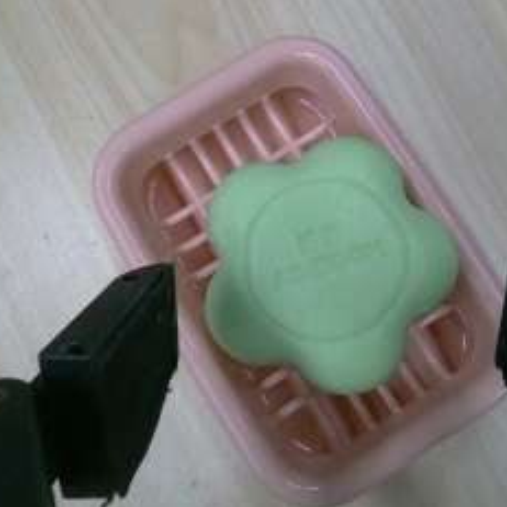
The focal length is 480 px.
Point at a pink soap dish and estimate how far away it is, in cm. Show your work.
Position in the image: (325, 444)
Opposite edges: (193, 85), (421, 450)
Apparent size = √((421 − 193)² + (450 − 85)²) = 430 px
True size ≈ 11.7 cm
Distance = focal length × true size / apparent size = 480 × 11.7 / 430 = 13.1 cm
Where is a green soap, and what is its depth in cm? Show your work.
Position in the image: (339, 257)
Opposite edges: (247, 363), (391, 156)
Apparent size = √((391 − 247)² + (363 − 156)²) = 252 px
True size ≈ 6.0 cm
Distance = focal length × true size / apparent size = 480 × 6.0 / 252 = 11.4 cm
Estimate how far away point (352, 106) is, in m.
0.13
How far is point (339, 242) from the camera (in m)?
0.11
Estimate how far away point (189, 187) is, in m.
0.14
